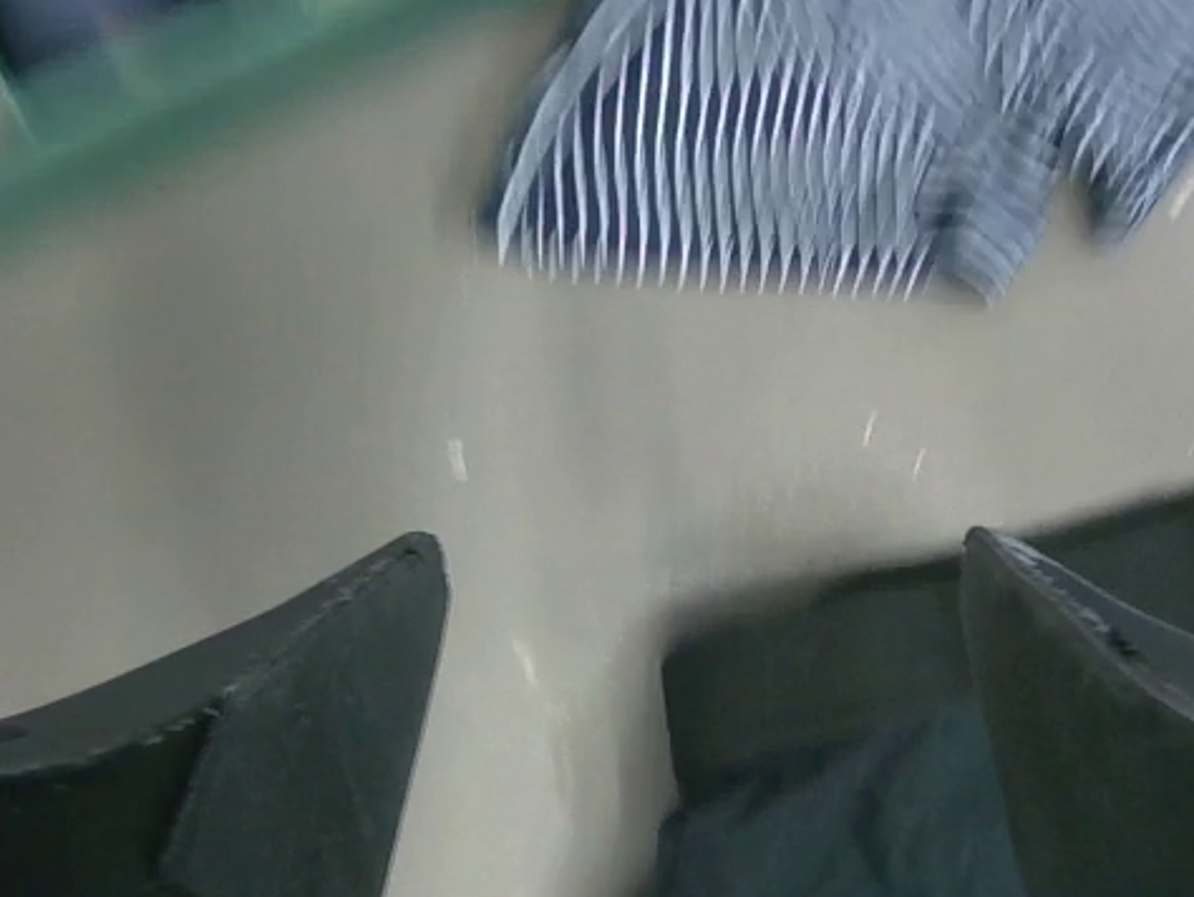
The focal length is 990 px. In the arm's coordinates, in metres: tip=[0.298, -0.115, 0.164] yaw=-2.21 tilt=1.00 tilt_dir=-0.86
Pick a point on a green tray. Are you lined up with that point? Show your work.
Green tray: pixel (112, 112)
Where the gripper would land if lowered vertically: (547, 539)
Error right in the picture ~ -0.098 m
Error up in the picture ~ 0.084 m
Picture right, in the arm's axes = (cos(yaw), sin(yaw)) = (cos(-2.21), sin(-2.21)) = (-0.597, -0.803)
Picture up, in the arm's axes = (-sin(yaw), cos(yaw)) = (0.803, -0.597)
Move = error right * picture right + error up * picture up = -0.098 * (-0.597, -0.803) + 0.084 * (0.803, -0.597) = (0.126, 0.029) m
New position = tip + move = (0.298, -0.115) + (0.126, 0.029) = (0.424, -0.086) m
Length of the move = sqrt(0.126**2 + 0.029**2) = 0.129 m
Lined up (within 0.02 m)? 0.129 >= 0.02, so no
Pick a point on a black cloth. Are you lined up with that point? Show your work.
Black cloth: pixel (840, 880)
Where the gripper would land if lowered vertically: (547, 539)
Error right in the picture ~ 0.093 m
Error up in the picture ~ -0.109 m
Picture right, in the arm's axes = (cos(yaw), sin(yaw)) = (cos(-2.21), sin(-2.21)) = (-0.597, -0.803)
Picture up, in the arm's axes = (-sin(yaw), cos(yaw)) = (0.803, -0.597)
Move = error right * picture right + error up * picture up = 0.093 * (-0.597, -0.803) + (-0.109) * (0.803, -0.597) = (-0.143, -0.010) m
New position = tip + move = (0.298, -0.115) + (-0.143, -0.010) = (0.155, -0.125) m
Length of the move = sqrt((-0.143)**2 + (-0.010)**2) = 0.143 m
Lined up (within 0.02 m)? 0.143 >= 0.02, so no
